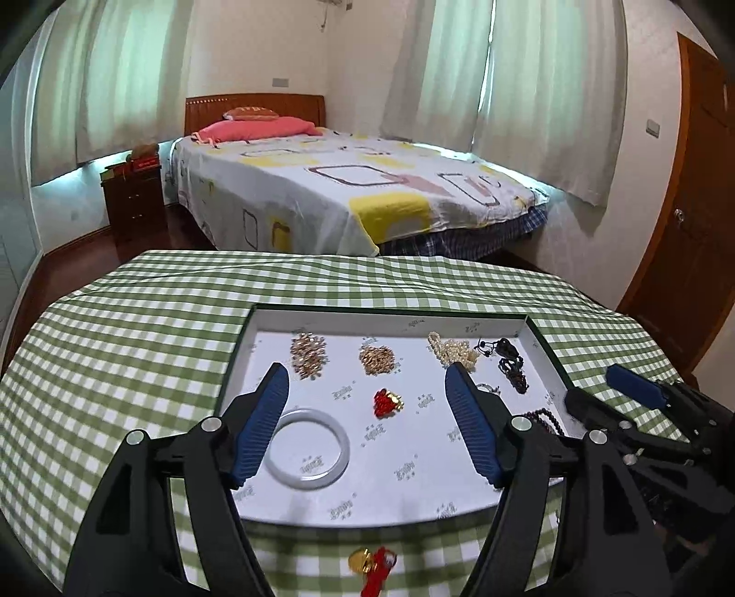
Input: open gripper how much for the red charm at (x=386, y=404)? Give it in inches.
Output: 1.0
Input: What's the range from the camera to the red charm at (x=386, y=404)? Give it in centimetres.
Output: 22.9
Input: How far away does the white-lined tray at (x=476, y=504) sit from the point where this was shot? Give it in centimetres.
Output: 16.4
